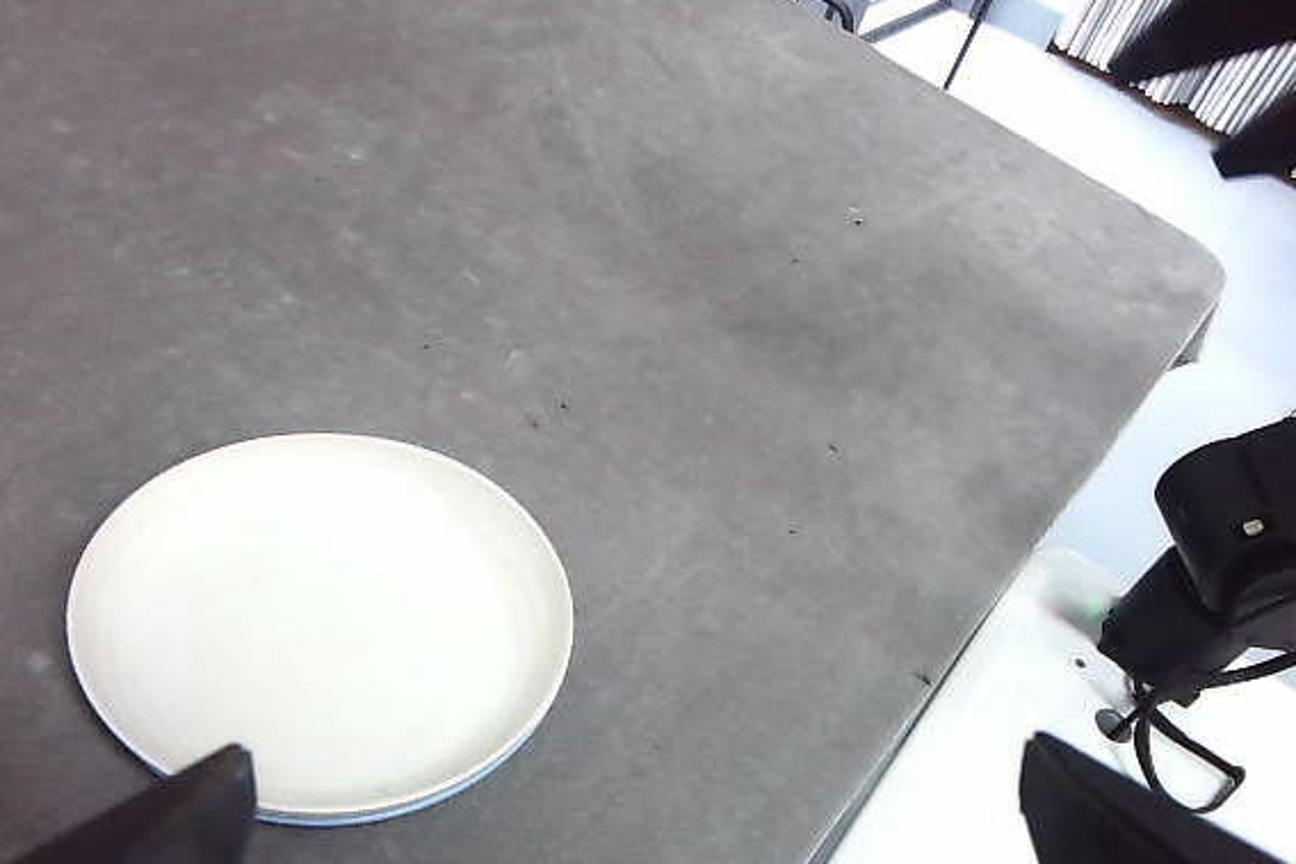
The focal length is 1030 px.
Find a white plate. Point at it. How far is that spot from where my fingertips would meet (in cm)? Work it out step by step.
Where the fingertips would meet: pixel (650, 767), depth ~ 12.3 cm
White plate: pixel (334, 602), depth ~ 47.5 cm
Ahead = object depth - fingertip depth = 47.5 - 12.3 = 35.2 cm
Right of the fingertips ~ -14.2 cm
Down from the fingertips ~ 0.9 cm
Total distance = sqrt(ahead**2 + right**2 + down**2) = sqrt(35.2**2 + (-14.2)**2 + 0.9**2) = 38.0 cm
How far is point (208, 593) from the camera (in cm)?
46.3
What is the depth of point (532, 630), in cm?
48.2
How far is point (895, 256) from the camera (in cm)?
79.2
